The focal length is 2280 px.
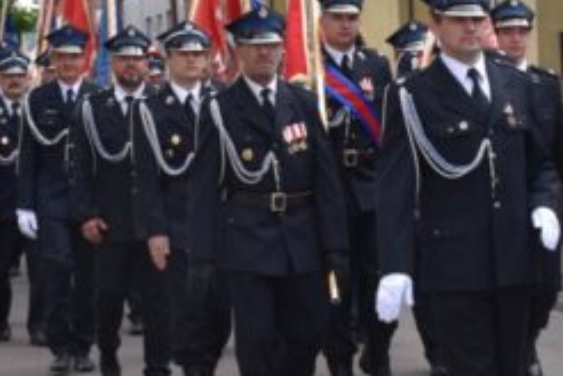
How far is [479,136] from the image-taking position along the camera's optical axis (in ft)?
27.2

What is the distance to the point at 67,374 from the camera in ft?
45.5

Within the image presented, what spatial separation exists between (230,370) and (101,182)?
1.49 m

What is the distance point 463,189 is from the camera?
8.32 meters

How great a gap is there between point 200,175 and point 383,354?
1.97m

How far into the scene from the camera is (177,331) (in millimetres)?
11676

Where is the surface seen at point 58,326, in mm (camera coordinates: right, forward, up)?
(-1371, 14016, -851)

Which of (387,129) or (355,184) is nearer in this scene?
(387,129)

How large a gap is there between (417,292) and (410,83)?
778 mm

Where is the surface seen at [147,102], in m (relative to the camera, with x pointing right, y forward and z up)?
(-0.73, 12.40, 0.47)

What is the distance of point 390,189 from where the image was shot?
27.5ft

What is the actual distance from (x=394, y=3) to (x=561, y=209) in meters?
9.13

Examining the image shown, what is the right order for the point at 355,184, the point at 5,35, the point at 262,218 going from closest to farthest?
the point at 262,218 → the point at 355,184 → the point at 5,35

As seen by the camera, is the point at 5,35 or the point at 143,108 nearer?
the point at 143,108

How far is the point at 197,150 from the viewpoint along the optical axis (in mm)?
10365

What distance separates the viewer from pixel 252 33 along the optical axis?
401 inches

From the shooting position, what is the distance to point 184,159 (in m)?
12.4

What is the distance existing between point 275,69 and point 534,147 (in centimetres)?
213

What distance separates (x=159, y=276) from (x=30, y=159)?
1957mm

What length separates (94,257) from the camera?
13.8 m

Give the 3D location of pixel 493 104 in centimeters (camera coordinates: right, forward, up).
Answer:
(77, 833, 31)

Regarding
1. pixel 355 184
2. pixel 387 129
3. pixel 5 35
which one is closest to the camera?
pixel 387 129
